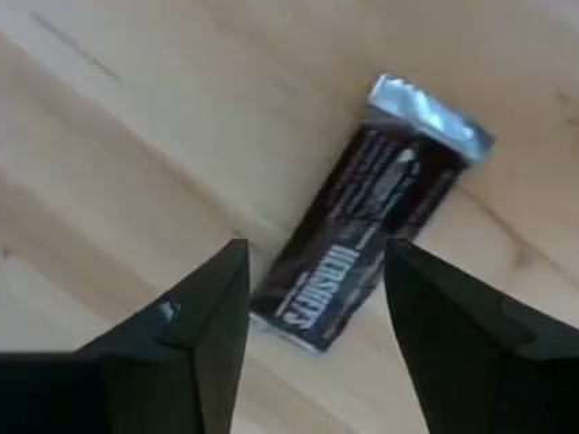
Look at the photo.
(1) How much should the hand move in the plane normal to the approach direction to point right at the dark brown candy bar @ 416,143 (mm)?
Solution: 21 mm right, 28 mm up
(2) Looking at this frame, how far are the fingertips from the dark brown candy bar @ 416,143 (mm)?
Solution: approximately 36 mm
